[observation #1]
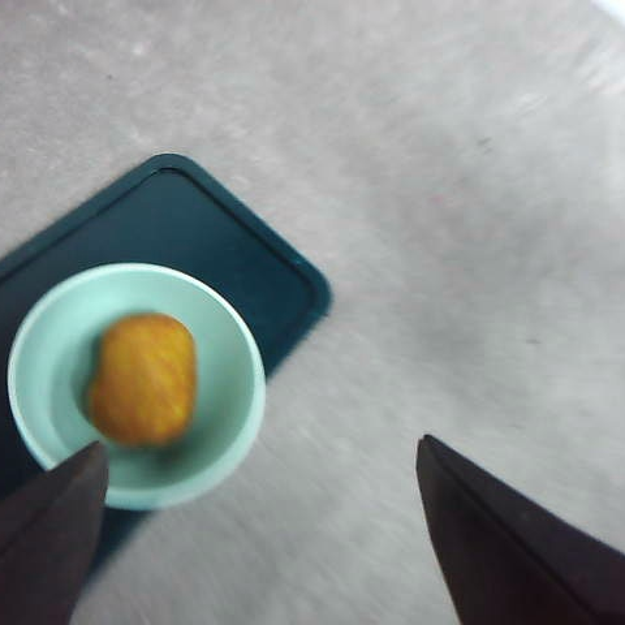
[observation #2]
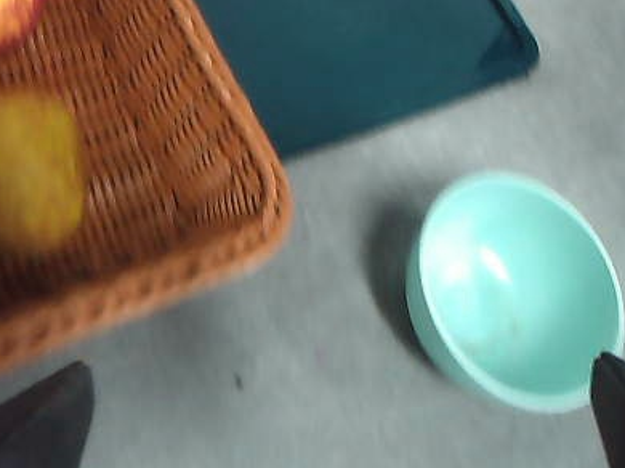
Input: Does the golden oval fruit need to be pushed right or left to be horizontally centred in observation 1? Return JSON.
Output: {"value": "right"}
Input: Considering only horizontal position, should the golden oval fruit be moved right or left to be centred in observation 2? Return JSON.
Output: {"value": "right"}
